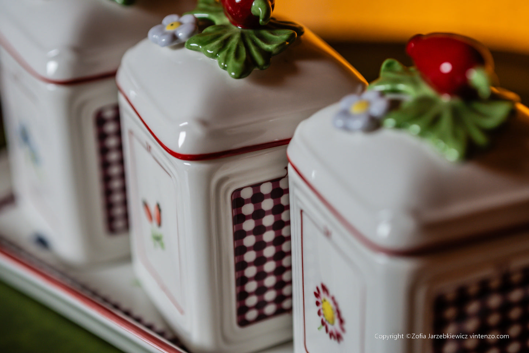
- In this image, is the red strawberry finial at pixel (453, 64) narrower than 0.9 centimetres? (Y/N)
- N
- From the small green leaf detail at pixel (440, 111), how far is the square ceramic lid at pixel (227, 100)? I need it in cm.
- Straight line: 8.1 centimetres.
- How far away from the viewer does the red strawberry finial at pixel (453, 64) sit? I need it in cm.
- Maybe 33.0 centimetres.
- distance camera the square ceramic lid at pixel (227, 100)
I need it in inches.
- I'd say 14.7 inches.
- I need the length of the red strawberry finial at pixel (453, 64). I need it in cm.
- Roughly 2.9 centimetres at its longest.
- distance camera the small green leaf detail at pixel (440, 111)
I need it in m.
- About 0.332 metres from the camera.
